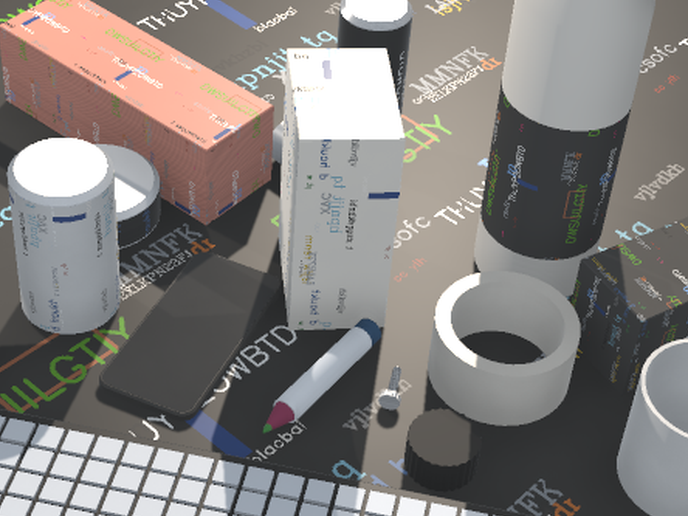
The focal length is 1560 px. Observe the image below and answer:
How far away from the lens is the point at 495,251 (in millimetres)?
1097

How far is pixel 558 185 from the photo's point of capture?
1033 millimetres

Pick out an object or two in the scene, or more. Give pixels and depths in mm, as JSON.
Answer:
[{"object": "bottle", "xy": [566, 90], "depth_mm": 980}, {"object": "can", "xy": [65, 234], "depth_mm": 990}, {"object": "cap", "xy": [442, 450], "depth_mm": 970}]

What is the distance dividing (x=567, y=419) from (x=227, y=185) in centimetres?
30.2

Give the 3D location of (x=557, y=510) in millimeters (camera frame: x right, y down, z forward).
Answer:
(133, 158, 972)

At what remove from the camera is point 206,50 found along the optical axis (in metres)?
1.298

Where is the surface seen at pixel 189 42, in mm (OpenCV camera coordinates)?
(-128, -179, 1304)

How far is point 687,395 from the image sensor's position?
101.0 cm

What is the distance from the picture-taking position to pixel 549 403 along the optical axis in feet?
3.348

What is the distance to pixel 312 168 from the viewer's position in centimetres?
97.2

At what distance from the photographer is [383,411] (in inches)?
40.29

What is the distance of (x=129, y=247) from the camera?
3.680ft
